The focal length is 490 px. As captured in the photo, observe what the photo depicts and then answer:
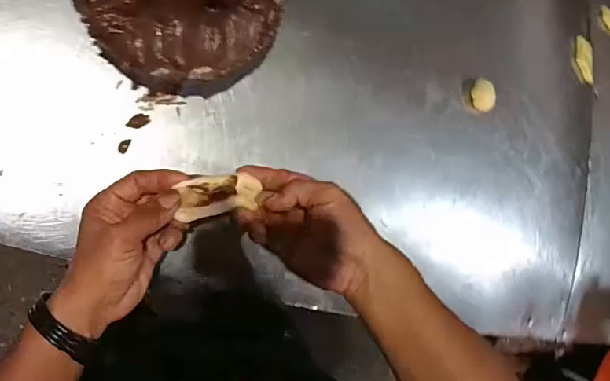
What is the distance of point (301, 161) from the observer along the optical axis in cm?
48.3

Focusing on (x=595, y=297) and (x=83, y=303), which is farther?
(x=595, y=297)

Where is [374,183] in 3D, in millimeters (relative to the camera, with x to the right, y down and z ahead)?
(75, -7, 516)

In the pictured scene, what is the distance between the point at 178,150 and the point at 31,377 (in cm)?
24.2

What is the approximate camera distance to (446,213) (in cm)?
55.6

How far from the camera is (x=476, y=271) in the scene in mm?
579

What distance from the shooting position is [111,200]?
341 millimetres

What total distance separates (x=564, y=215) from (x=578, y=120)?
0.497ft

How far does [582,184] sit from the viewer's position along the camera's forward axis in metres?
0.692

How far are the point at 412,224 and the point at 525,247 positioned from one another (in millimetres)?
209

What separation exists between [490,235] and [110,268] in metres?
0.465

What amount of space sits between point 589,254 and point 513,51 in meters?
0.351

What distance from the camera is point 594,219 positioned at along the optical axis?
70.6 centimetres

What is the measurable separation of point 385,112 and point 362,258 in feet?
0.677

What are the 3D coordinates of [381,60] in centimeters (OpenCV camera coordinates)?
(9.1, -14.3, 52.7)

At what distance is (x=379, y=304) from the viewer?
0.369m

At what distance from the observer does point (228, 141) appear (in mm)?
456

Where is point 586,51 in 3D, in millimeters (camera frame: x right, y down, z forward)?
(493, -221, 693)

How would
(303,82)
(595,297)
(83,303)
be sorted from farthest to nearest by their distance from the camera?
(595,297) → (303,82) → (83,303)

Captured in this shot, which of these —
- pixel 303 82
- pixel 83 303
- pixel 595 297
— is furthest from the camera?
pixel 595 297

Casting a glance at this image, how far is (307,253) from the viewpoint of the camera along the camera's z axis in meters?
0.386
